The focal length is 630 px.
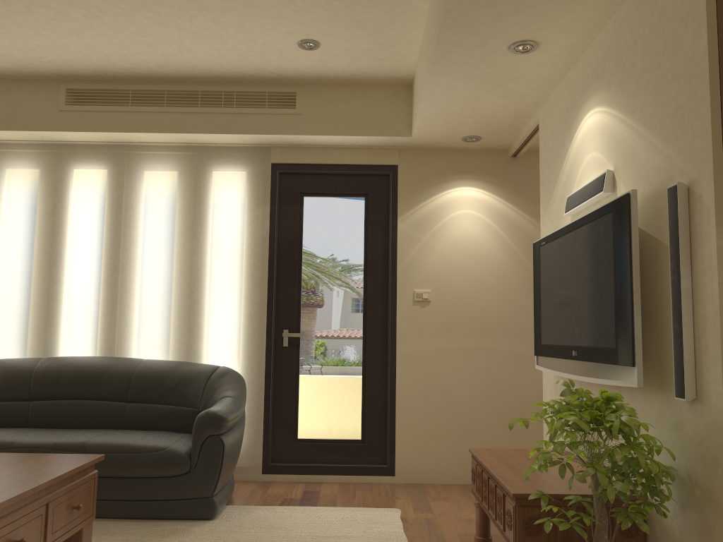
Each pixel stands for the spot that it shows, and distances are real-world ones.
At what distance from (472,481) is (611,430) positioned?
1.38 m

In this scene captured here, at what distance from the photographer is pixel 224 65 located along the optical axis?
14.6 feet

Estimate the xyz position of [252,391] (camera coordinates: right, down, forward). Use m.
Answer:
(-0.83, 0.92, 4.79)

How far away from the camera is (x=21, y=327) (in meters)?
4.84

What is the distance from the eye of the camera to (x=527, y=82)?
144 inches

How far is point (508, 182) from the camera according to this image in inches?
196

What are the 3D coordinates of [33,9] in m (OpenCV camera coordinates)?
(-1.94, -1.55, 3.71)

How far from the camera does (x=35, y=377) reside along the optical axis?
4396mm

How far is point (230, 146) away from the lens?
16.4ft

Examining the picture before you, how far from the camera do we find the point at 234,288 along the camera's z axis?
4.87 m

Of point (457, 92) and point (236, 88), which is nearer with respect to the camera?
point (457, 92)

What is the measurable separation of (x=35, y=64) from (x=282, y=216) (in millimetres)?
2052

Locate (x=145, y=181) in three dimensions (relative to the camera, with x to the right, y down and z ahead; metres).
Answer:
(-1.71, -0.71, 4.96)

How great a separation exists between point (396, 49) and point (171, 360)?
8.89ft

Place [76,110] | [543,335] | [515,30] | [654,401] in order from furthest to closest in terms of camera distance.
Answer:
[76,110], [543,335], [515,30], [654,401]

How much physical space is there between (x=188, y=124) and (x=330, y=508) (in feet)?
9.62

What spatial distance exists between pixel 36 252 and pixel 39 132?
0.92 meters

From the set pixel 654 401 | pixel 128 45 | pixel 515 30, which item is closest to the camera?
pixel 654 401

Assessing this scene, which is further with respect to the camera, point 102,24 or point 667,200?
point 102,24

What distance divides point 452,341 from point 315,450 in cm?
134

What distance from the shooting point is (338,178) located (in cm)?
500

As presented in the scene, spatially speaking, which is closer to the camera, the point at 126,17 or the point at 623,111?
the point at 623,111

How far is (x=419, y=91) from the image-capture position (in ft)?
13.4
